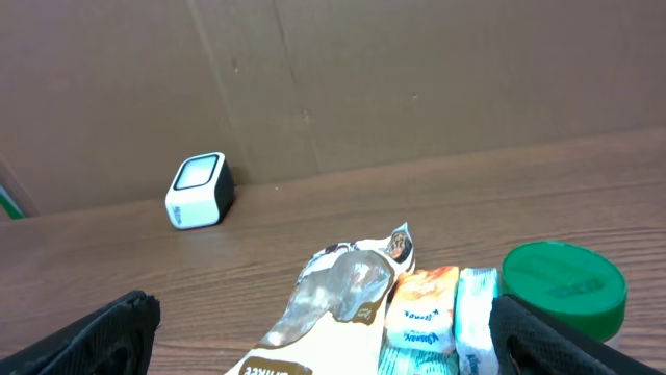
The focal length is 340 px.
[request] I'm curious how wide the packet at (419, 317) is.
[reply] about 0.047 m
